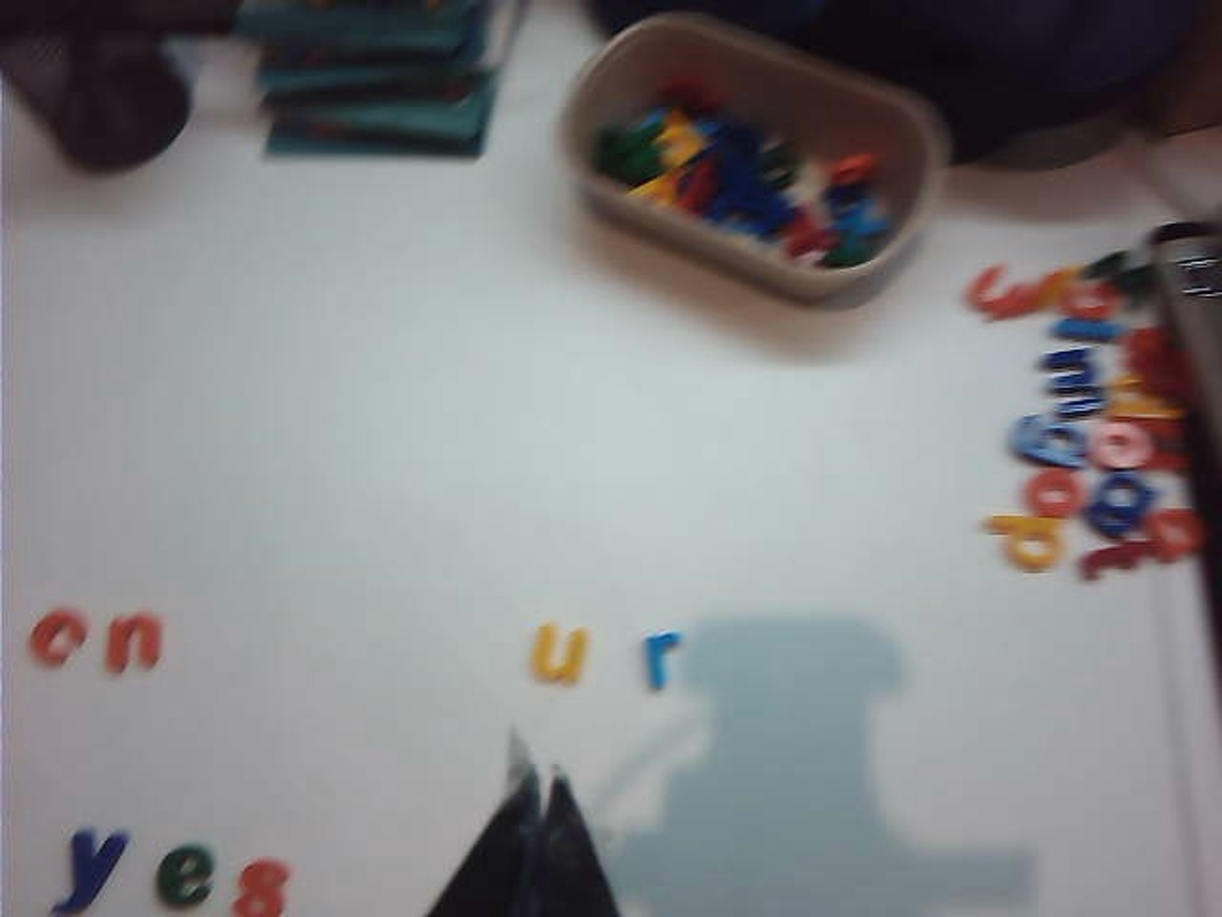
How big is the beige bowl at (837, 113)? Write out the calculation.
Actual size ≈ 18.9 cm
Opposite edges: (573, 90), (924, 221)
Size in pixels = √((924 - 573)² + (221 - 90)²) = 375 px
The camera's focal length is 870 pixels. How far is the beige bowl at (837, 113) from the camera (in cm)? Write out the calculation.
Depth = focal length × actual size / size in pixels = 870 × 18.9 / 375 = 43.8 cm
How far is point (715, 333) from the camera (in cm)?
45.1
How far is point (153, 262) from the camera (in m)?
0.487
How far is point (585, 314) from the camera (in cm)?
46.0
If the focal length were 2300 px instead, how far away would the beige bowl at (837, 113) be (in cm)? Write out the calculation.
Depth = focal length × actual size / size in pixels = 2300 × 18.9 / 375 = 115.9 cm
